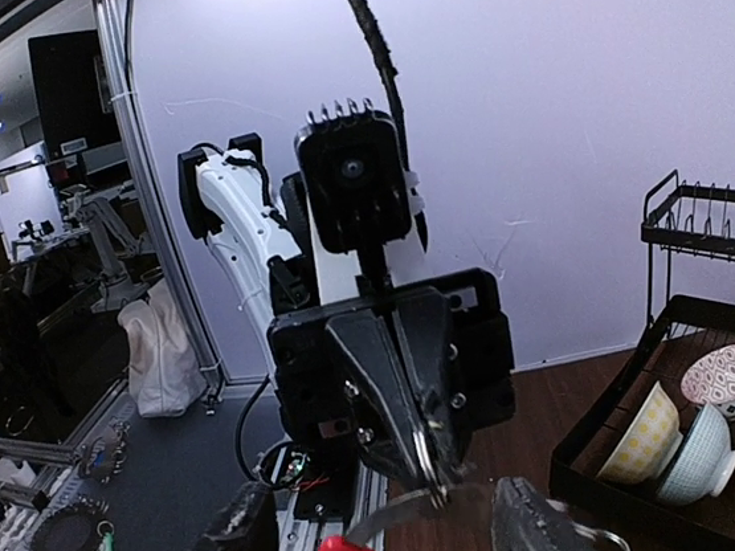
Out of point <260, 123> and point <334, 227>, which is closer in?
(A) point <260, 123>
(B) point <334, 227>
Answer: B
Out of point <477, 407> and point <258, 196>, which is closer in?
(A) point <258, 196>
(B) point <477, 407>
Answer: B
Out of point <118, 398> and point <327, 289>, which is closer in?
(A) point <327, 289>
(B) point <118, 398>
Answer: A
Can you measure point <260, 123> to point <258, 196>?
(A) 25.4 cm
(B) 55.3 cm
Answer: A
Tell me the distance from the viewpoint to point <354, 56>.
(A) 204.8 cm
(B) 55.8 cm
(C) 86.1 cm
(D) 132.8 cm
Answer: B
